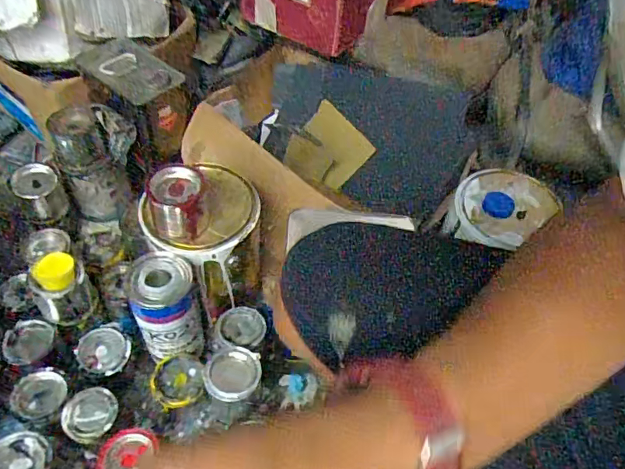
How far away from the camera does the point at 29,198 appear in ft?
2.473

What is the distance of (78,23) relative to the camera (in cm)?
77.2

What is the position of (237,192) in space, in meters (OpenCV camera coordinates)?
(-0.108, -0.060, 0.696)

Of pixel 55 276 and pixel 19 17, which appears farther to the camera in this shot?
pixel 19 17

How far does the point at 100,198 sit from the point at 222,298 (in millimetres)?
297

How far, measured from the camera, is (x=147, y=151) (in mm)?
796

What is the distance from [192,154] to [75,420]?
42.3cm

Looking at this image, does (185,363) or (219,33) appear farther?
(219,33)

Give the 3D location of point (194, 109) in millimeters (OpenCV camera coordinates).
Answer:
(-190, -201, 779)

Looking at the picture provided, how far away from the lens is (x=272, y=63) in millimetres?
951

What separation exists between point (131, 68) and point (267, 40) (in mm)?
293

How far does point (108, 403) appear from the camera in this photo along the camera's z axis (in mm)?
629

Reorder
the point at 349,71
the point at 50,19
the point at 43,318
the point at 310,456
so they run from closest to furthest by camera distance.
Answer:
the point at 310,456 → the point at 43,318 → the point at 50,19 → the point at 349,71

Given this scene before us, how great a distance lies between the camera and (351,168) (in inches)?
37.94

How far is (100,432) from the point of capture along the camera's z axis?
1.999 feet

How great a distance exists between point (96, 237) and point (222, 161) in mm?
241

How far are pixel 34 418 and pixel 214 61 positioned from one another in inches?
28.72

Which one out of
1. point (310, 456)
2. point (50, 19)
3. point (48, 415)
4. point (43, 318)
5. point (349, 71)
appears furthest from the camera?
point (349, 71)

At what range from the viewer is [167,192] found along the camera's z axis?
62.6cm

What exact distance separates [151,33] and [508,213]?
700mm

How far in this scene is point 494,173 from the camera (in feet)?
2.430

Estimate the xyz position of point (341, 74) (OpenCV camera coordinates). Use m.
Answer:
(0.055, -0.305, 0.919)
